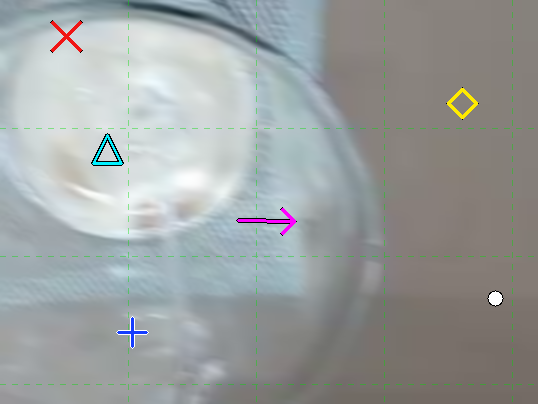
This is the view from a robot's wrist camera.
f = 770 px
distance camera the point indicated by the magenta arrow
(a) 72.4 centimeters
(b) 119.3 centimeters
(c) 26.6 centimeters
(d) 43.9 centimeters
(c) 26.6 centimeters
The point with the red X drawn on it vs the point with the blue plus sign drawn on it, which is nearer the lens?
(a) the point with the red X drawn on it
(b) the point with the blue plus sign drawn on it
(a) the point with the red X drawn on it
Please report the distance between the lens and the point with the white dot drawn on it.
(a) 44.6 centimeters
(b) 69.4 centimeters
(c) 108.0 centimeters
(a) 44.6 centimeters
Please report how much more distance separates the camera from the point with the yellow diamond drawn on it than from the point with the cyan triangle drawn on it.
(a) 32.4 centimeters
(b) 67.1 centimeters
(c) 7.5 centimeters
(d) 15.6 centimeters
(d) 15.6 centimeters
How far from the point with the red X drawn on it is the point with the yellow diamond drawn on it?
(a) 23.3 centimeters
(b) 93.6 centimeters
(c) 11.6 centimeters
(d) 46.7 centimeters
(a) 23.3 centimeters
